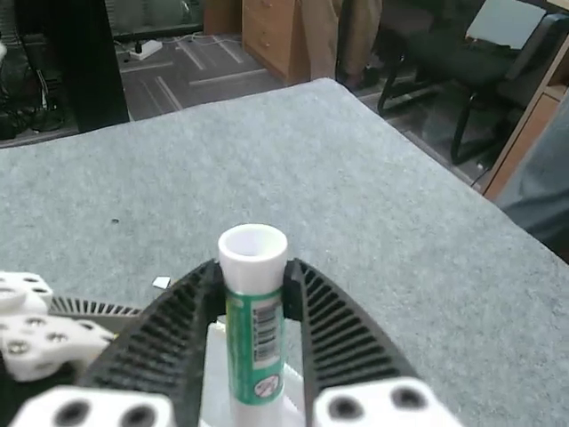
Prompt: Does pixel (457, 257) sit beyond the 30 centimetres mark from the camera? Yes or no?
Response: yes

Prompt: Pixel (388, 197) and pixel (291, 76): which of them is farther from the lens?
Response: pixel (291, 76)

Prompt: Can you tell how much farther the camera is from pixel (525, 139) than from pixel (45, 265) (cm)?
Response: 61.7 centimetres

Prompt: Judge whether pixel (95, 18) lies more than 80 centimetres away from the camera. Yes or no?
Response: yes

Prompt: If I'm looking through this camera, how far away is pixel (509, 322) (cm)?
Response: 39.2 centimetres

